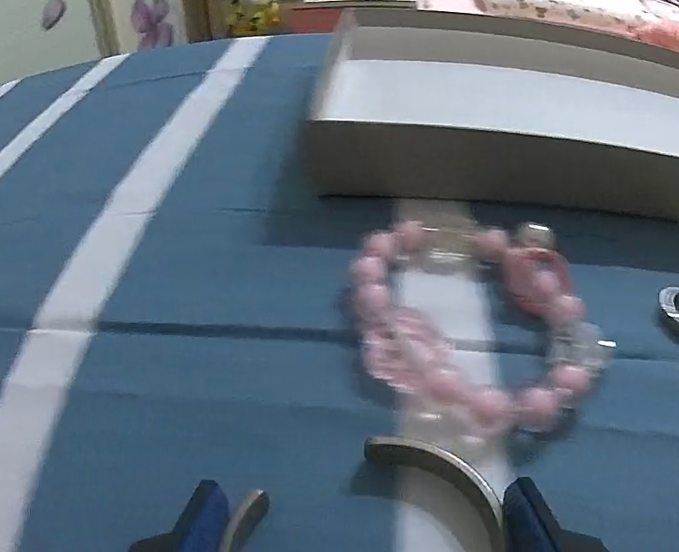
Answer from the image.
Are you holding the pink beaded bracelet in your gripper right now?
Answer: No, the bracelet is lying on the striped cloth.
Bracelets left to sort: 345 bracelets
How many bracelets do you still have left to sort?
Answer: 345 bracelets
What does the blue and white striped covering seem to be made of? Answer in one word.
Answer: Fabric
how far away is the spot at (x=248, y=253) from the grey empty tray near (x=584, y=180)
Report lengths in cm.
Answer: Roughly 14 cm.
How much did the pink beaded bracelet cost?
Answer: I can't tell from the photo.
